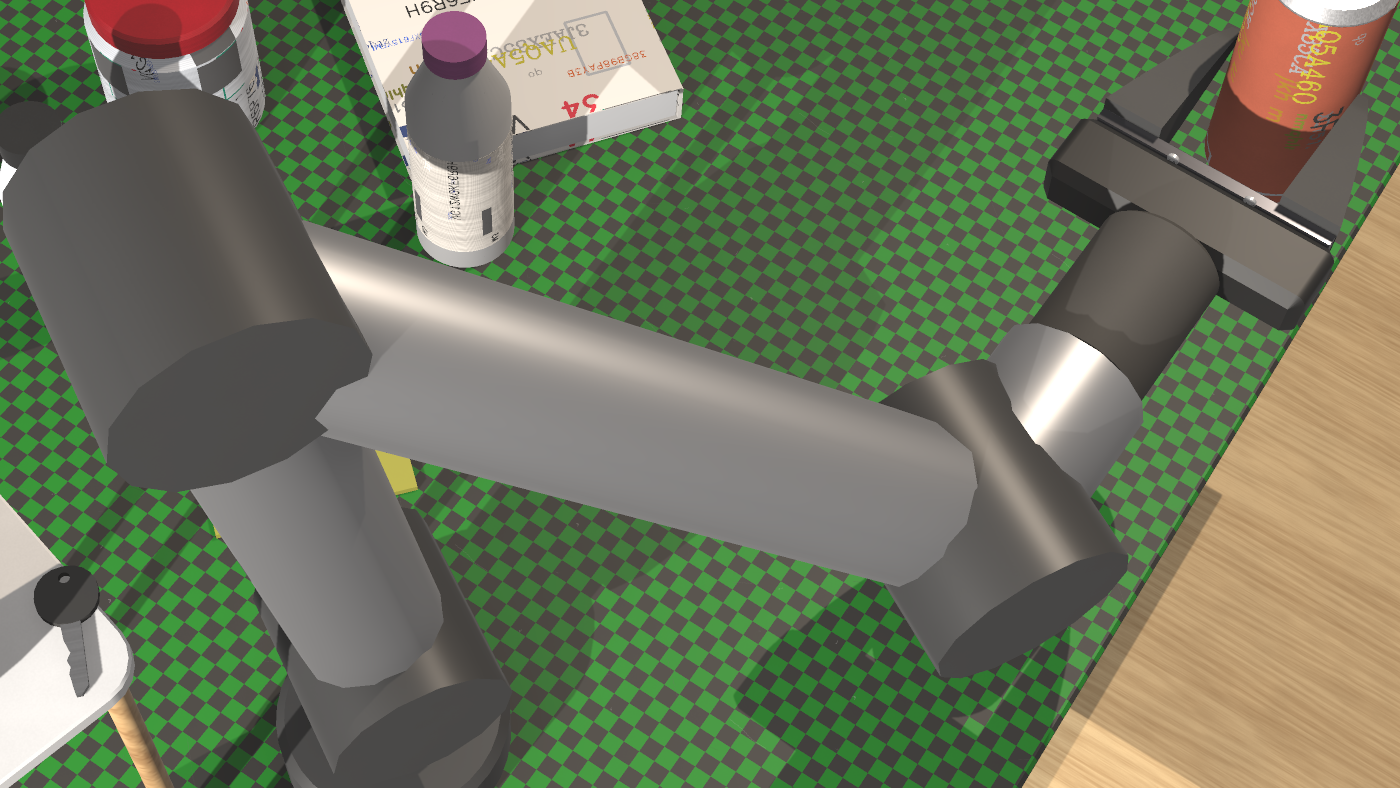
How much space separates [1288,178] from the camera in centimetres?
90.4

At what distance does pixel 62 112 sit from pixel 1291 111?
65.0 cm

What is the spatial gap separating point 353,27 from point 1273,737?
3.182 ft

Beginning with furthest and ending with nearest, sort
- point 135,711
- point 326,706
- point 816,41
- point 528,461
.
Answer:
point 816,41 > point 326,706 > point 135,711 > point 528,461

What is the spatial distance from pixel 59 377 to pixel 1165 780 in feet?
3.230

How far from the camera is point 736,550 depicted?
3.475ft

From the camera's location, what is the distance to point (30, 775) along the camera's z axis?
0.983 meters

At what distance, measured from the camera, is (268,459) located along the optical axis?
0.644m

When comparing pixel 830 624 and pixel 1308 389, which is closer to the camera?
pixel 830 624

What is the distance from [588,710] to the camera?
39.93 inches

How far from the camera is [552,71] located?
116.1 centimetres

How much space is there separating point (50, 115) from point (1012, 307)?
1.605ft

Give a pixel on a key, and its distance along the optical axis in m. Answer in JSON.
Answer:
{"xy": [69, 613], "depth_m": 0.743}

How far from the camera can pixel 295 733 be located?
37.94 inches

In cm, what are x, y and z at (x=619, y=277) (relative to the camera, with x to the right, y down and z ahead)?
(-4.2, -6.1, 113.2)

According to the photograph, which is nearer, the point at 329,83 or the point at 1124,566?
the point at 1124,566

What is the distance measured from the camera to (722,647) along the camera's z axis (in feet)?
3.392

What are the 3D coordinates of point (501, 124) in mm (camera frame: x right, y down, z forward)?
(-95, -129, 1040)
